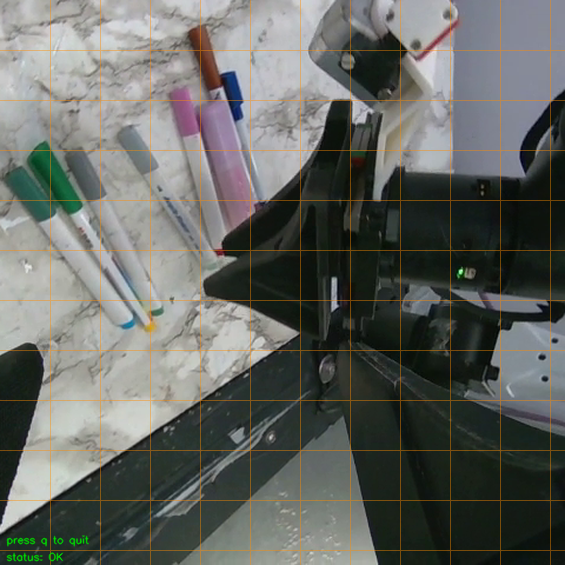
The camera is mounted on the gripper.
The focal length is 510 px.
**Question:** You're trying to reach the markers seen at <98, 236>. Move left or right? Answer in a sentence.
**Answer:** Measured against the claw, the markers seen at <98, 236> lies left.

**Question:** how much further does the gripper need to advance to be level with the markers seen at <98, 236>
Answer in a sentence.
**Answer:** Depth-wise, along the approach, the markers seen at <98, 236> lies in front of the fingers by 14.2 centimetres.

